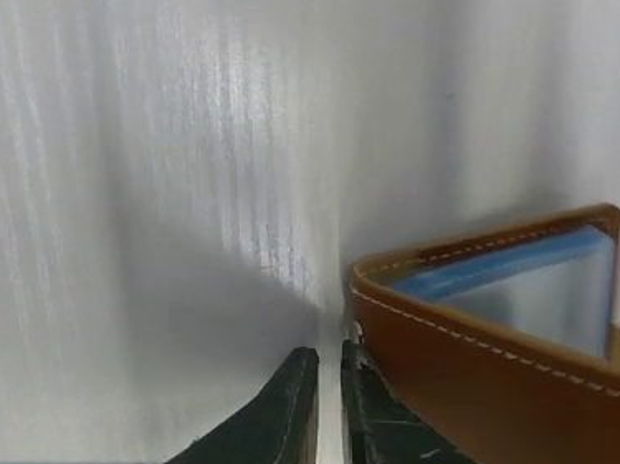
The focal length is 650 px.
Input: Is pixel (480, 101) nearer to the point the photo was taken from than pixel (281, 413)? Reply YES or NO.
Output: NO
Input: Quick sanity check: pixel (9, 428) more than 0.06 metres out from the camera? Reply YES or NO.
Output: YES
Input: Pixel (480, 101) and pixel (114, 283): distance (m)?
Output: Best guess: 0.090 metres.
Input: Give me the depth of pixel (28, 369). Give it in m.
Output: I'd say 0.121 metres.
Input: From where this photo was taken, how far away is pixel (432, 403) (m)?
Output: Its depth is about 0.124 metres.
Input: If you stretched a string from pixel (432, 403) straight to pixel (9, 428), how long would it be (m)?
Output: My estimate is 0.082 metres.
Input: Find the distance between pixel (293, 109) and the camera. Give it in m.
Output: About 0.130 metres from the camera.
